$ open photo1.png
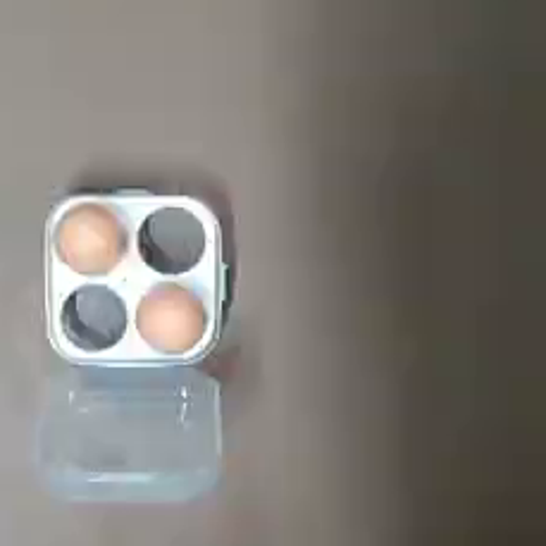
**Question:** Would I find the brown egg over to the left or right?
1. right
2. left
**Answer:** 2.

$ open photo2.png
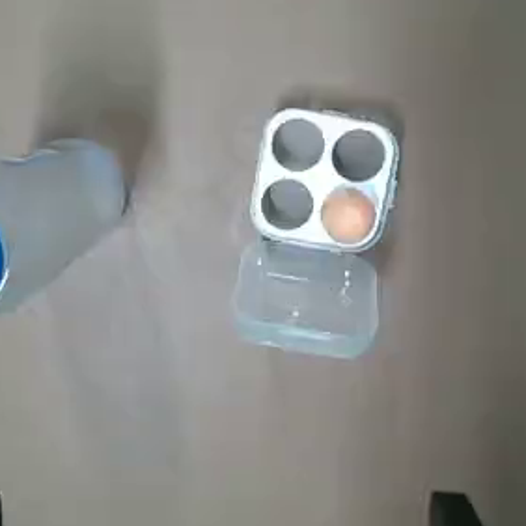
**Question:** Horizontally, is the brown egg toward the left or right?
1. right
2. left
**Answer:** 1.

